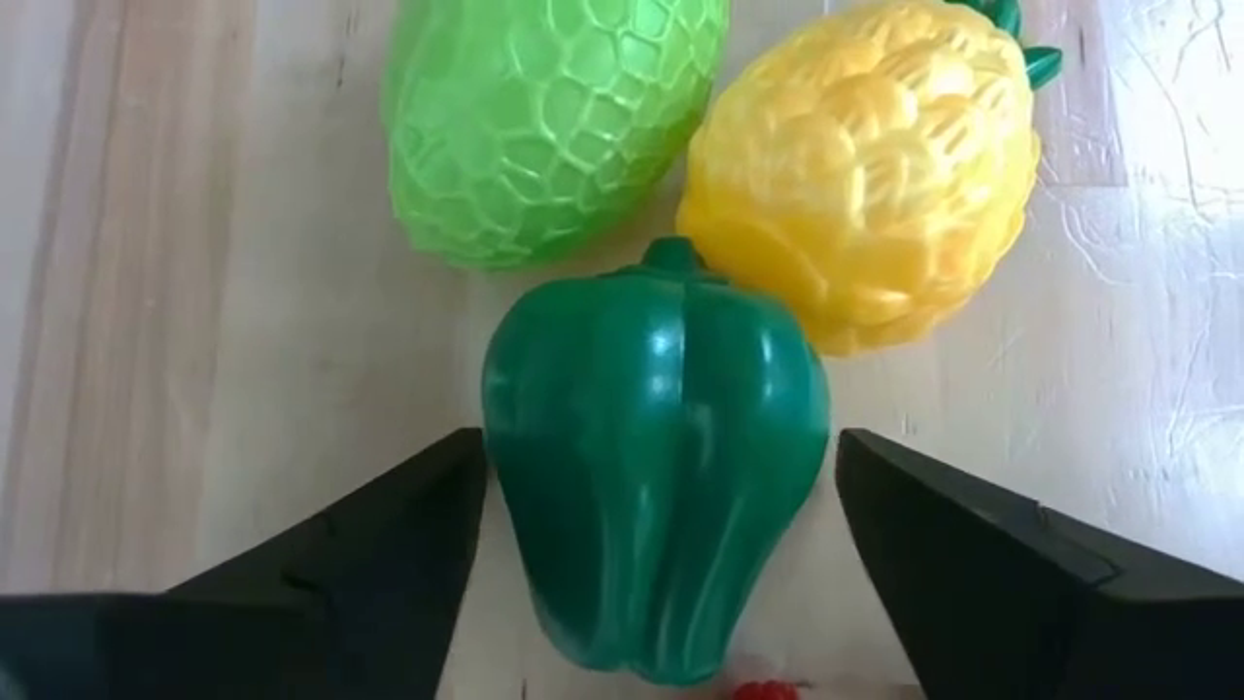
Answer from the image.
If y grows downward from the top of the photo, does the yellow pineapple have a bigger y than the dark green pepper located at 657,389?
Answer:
no
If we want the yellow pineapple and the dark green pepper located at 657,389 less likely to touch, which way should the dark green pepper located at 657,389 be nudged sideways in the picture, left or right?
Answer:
left
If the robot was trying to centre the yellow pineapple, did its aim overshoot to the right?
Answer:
no
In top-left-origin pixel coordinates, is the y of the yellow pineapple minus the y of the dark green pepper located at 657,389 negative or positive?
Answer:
negative
